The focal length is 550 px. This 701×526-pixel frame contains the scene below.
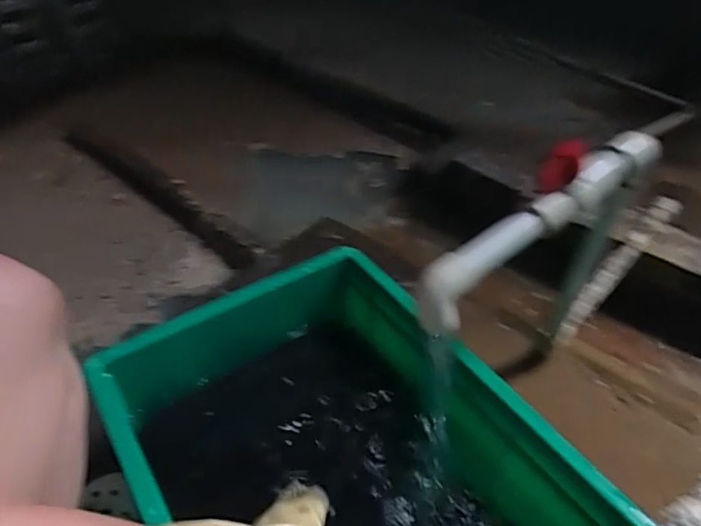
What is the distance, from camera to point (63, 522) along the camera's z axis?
13.35 inches

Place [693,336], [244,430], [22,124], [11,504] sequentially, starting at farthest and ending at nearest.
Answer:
1. [22,124]
2. [693,336]
3. [244,430]
4. [11,504]

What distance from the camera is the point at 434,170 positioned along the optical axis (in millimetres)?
1287

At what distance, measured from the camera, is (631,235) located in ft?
3.257

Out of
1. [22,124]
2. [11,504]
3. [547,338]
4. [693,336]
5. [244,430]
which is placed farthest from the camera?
[22,124]

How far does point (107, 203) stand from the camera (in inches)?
50.28

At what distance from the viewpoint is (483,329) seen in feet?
3.032

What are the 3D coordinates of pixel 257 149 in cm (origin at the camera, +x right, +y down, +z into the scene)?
(-25.8, -31.4, 152.0)

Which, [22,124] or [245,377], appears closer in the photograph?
[245,377]

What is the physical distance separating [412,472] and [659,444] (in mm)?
429

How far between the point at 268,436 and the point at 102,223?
0.832 meters

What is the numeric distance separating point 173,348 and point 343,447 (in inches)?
8.98

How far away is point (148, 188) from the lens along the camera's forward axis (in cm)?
127.4

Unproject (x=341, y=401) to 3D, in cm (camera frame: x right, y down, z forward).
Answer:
(-1.2, 17.1, 67.6)

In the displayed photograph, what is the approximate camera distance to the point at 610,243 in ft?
3.212

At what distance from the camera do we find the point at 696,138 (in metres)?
1.334

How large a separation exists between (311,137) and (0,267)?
1.359 m

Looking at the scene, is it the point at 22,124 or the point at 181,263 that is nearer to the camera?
the point at 181,263

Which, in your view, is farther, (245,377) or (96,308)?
(96,308)

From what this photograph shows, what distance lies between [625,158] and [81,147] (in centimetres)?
126.9

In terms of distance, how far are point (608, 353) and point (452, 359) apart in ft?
1.744

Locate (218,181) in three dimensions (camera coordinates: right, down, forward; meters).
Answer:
(-0.353, -0.217, 1.468)

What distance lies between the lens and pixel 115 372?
1.961 feet
